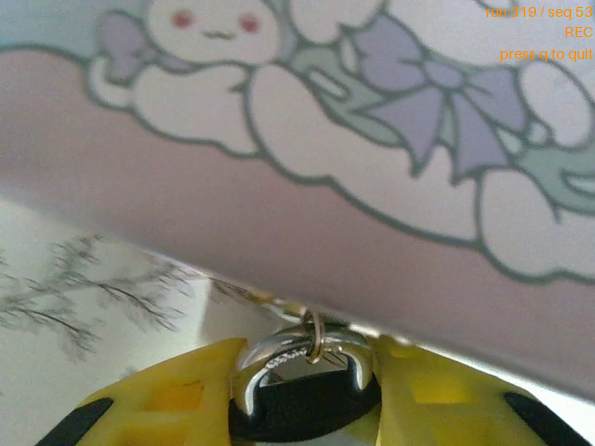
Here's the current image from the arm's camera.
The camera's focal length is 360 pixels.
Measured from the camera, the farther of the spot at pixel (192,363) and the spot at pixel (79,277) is the spot at pixel (79,277).
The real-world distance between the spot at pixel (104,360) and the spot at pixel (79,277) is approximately 0.9 inches.
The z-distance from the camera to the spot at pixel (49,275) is 3.9 inches.
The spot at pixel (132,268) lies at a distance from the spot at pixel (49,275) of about 0.9 inches.
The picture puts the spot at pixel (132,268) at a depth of 4.0 inches.
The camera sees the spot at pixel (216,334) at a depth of 3.9 inches.
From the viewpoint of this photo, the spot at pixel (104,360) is 3.7 inches away.
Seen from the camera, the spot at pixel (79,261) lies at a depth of 3.9 inches.
